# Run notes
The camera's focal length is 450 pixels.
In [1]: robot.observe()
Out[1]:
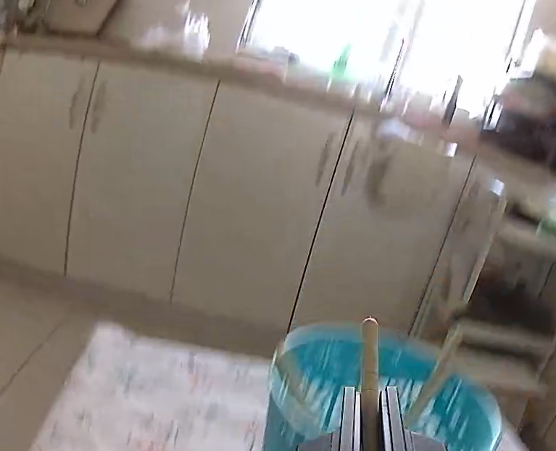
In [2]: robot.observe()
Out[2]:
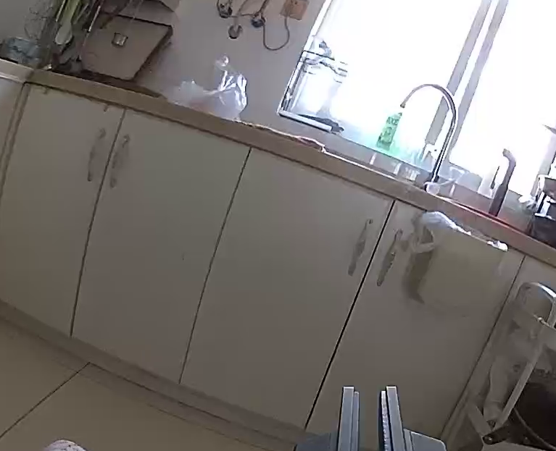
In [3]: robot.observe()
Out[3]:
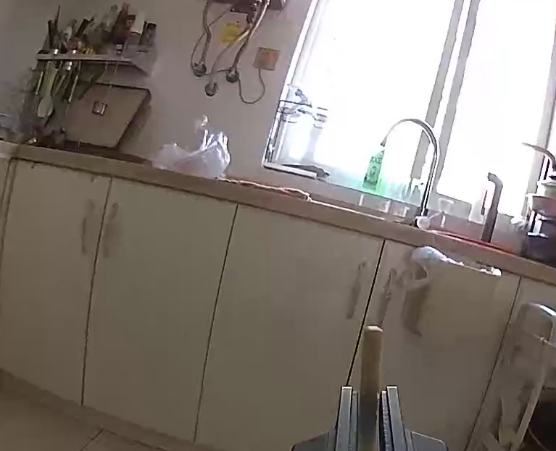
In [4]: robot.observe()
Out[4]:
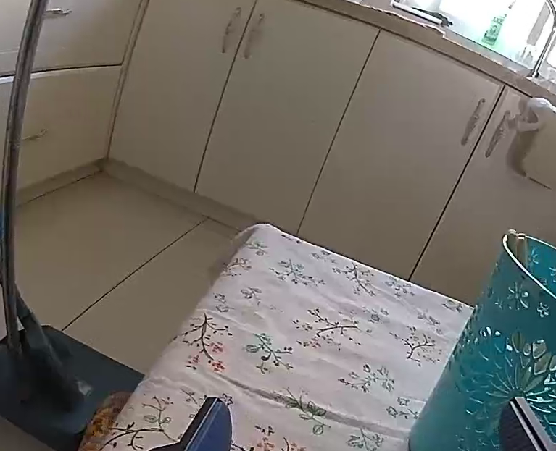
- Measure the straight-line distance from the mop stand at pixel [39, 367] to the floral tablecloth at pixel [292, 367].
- 1.6 ft
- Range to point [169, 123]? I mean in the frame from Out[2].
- 3.7 ft
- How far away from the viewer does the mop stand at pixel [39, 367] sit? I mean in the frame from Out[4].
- 2.0 ft
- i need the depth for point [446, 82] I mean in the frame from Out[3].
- 5.5 ft
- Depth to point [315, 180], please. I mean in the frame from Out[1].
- 4.1 ft
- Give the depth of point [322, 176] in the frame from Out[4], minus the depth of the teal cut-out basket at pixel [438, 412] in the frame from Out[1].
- 3.5 ft
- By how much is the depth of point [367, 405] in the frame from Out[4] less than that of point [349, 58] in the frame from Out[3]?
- 4.6 ft
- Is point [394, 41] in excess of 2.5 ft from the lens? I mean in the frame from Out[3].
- yep
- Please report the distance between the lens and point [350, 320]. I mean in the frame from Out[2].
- 3.6 ft
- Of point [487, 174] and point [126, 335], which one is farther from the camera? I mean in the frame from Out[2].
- point [487, 174]
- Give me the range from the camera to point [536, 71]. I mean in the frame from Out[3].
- 5.3 ft
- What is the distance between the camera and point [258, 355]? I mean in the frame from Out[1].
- 4.2 ft
